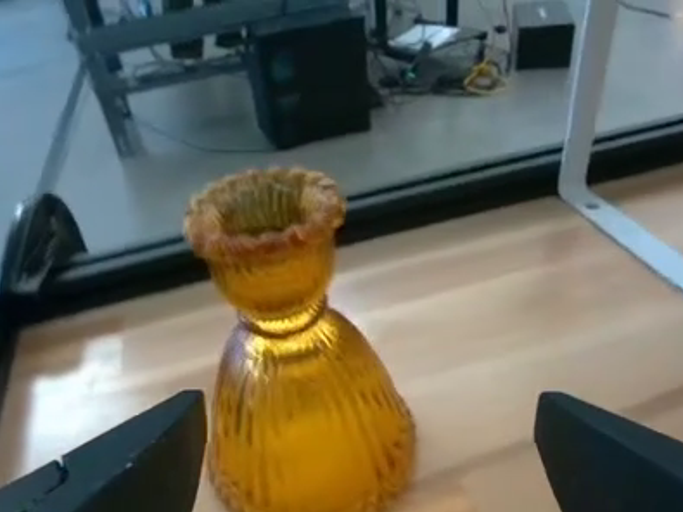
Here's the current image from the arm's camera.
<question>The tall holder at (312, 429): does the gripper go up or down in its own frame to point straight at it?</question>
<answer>down</answer>
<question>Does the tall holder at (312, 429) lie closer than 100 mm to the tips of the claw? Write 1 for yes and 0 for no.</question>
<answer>1</answer>
